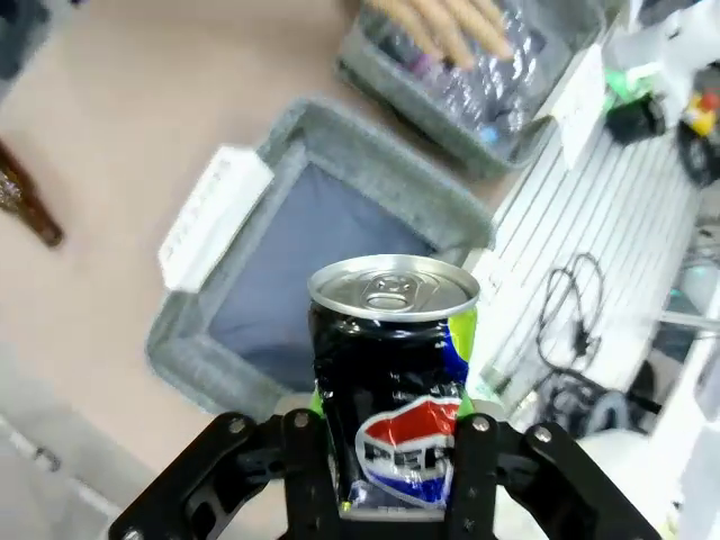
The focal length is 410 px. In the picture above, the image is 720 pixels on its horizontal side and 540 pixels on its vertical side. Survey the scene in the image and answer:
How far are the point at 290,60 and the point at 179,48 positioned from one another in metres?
0.14

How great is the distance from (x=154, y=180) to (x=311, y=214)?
7.17 inches

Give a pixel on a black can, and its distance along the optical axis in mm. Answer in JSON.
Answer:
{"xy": [394, 371], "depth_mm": 108}

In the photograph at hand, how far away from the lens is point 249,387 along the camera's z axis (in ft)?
1.34

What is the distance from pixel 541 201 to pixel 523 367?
233 mm

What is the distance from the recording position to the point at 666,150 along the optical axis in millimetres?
610

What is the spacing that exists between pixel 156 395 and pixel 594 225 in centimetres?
63.7

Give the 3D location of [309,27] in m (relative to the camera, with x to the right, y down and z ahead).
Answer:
(-0.072, -0.325, 0.427)

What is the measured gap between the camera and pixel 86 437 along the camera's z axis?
0.38 metres

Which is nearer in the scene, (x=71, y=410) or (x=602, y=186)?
(x=71, y=410)

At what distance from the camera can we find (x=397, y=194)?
16.26 inches

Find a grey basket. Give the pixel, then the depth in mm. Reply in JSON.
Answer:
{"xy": [338, 145], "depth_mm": 385}

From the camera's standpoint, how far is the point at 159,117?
394 millimetres

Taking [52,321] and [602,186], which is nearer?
[52,321]

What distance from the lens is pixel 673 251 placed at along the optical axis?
0.61 m

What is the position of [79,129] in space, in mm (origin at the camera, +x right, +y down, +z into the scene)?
(-345, -191, 372)

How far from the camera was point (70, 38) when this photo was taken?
35.7 centimetres

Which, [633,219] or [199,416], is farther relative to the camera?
[633,219]

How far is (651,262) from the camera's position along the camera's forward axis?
1.929ft
